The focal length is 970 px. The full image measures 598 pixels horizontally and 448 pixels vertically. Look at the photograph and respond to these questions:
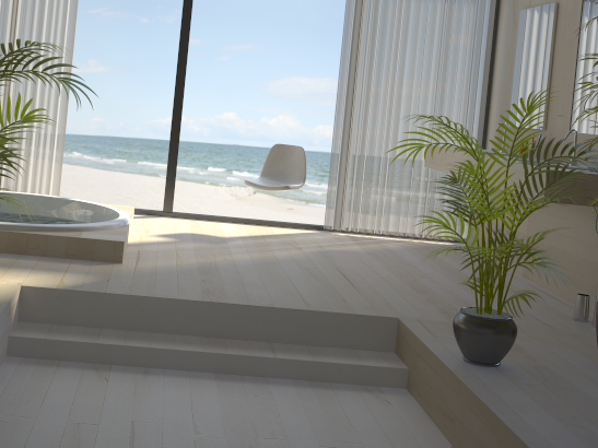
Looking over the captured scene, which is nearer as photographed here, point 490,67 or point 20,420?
point 20,420

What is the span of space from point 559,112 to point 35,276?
360 cm

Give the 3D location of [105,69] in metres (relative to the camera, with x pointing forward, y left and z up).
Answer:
(17.28, 3.53, 2.80)

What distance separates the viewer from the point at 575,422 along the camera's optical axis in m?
3.52

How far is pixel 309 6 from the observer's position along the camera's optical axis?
17.6 metres

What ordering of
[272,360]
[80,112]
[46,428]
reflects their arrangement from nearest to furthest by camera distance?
[46,428] → [272,360] → [80,112]

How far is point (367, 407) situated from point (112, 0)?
46.6ft

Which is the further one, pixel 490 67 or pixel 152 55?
pixel 152 55

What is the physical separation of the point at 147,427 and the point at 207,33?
1454cm

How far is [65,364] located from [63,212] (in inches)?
104

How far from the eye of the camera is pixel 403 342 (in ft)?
15.6

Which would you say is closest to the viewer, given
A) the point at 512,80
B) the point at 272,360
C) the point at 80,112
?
the point at 272,360

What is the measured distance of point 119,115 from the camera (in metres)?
17.5

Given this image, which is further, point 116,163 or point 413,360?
point 116,163

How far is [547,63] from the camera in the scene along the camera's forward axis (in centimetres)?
668

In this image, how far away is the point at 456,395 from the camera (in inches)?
154

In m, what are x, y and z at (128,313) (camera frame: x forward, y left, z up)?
(4.69, 0.82, -0.43)

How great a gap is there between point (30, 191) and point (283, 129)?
10.7m

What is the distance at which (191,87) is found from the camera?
17653 millimetres

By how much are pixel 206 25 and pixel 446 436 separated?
567 inches

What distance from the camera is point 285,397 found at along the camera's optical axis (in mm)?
4289

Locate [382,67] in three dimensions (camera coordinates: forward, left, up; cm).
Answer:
(758, -65, 123)

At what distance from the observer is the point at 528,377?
4.04 meters
